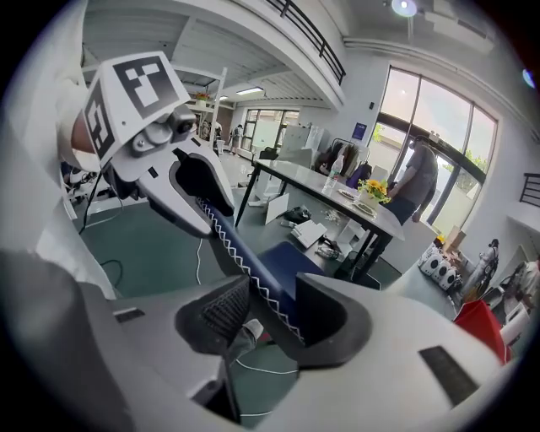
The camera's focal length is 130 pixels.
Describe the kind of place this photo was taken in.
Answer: A large, bright indoor workspace
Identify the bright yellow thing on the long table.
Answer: It is a bunch of yellow flowers.
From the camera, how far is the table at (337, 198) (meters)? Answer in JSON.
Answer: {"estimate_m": 0.66}
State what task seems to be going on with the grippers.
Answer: Two grippers are handling a dark blue item with a white zigzag pattern along its edge.
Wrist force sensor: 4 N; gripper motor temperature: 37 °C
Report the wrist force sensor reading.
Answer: 4 N
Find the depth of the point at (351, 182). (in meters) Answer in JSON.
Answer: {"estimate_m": 2.91}
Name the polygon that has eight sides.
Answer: An octagon
